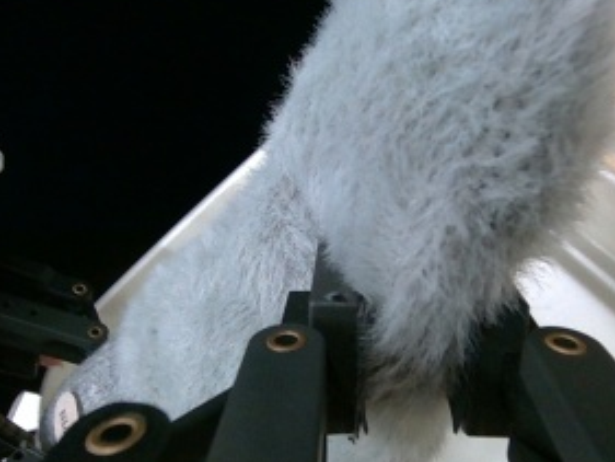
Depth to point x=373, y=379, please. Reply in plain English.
Its depth is about 3.3 in.

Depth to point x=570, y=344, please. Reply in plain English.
Its depth is about 2.7 in.

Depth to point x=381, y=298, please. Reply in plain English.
Its depth is about 3.2 in.

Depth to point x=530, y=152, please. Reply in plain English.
Its depth is about 2.6 in.

